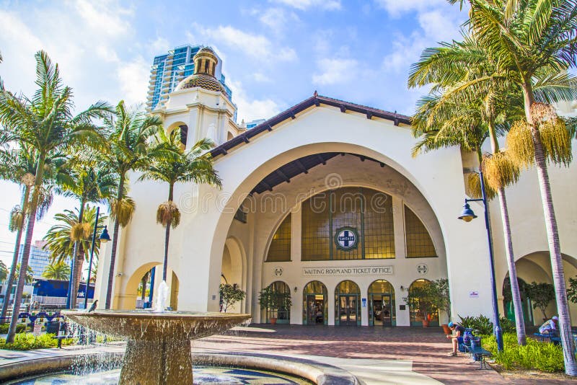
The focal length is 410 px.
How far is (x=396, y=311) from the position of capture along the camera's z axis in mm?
25328

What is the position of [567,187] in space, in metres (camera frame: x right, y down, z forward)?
(12.92, -0.22, 18.95)

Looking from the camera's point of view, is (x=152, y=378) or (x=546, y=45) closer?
(x=152, y=378)

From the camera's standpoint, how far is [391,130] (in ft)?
63.9

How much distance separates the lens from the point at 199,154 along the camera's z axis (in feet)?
68.0

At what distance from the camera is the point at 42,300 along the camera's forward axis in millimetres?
39125

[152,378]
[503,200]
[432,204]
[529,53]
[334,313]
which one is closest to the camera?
[152,378]

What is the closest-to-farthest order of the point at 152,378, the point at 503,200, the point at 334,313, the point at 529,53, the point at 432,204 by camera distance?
the point at 152,378
the point at 529,53
the point at 503,200
the point at 432,204
the point at 334,313

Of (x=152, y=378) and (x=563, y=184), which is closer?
(x=152, y=378)

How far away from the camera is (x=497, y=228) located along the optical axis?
18.7m

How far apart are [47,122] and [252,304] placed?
17.5 m

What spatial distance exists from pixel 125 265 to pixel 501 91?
21861 mm

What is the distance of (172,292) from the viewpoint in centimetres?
2772

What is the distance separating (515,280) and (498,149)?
4123 mm

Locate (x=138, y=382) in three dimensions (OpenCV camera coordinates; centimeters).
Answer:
(-231, 293, 632)

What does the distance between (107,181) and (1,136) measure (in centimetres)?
947

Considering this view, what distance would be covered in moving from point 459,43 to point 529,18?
7.13 ft

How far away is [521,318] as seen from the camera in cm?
1198

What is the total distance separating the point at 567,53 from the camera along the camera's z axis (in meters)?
10.5

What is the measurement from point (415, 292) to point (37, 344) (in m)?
18.8

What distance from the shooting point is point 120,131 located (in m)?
17.6

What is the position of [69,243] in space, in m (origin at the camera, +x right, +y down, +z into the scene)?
(-18.03, 4.19, 33.69)

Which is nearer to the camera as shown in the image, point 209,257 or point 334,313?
point 209,257
